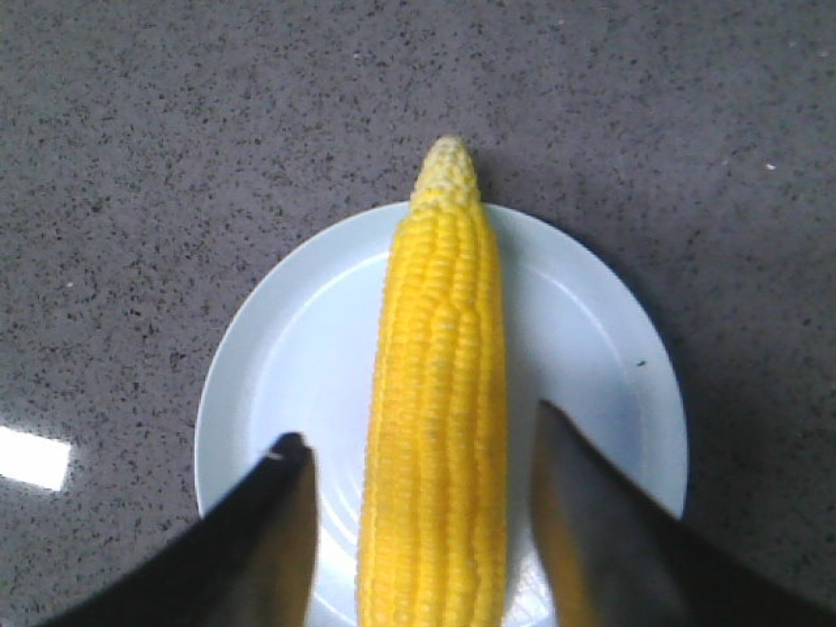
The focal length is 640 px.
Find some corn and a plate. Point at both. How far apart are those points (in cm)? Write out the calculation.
Corn: pixel (431, 561), depth: about 20.2 cm
Plate: pixel (294, 358), depth: about 27.5 cm
Gap across the image: about 8.0 cm
Depth gap = 27.5 - 20.2 = 7.3 cm
Distance = sqrt(gap across the image^2 + depth gap^2) = sqrt(8.0^2 + 7.3^2) = 10.8 cm
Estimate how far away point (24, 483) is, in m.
0.297
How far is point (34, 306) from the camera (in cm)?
31.9
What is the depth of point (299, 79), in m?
0.310
